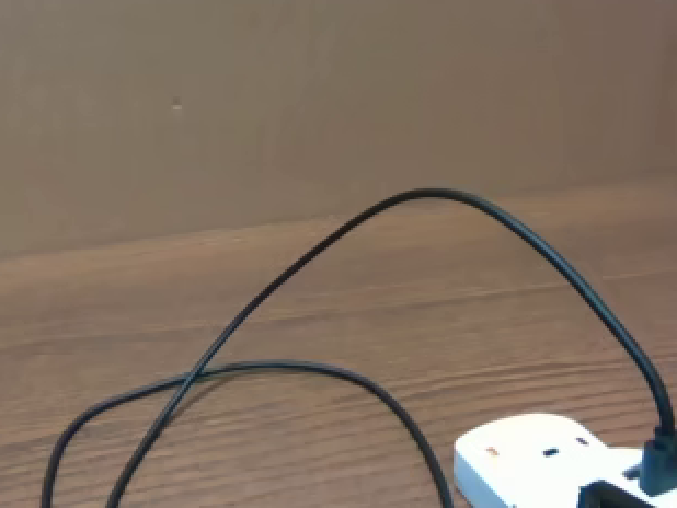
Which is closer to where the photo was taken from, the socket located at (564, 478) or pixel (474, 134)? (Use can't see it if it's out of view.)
The socket located at (564, 478).
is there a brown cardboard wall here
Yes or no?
Yes
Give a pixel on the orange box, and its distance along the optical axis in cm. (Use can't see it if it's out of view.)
can't see it
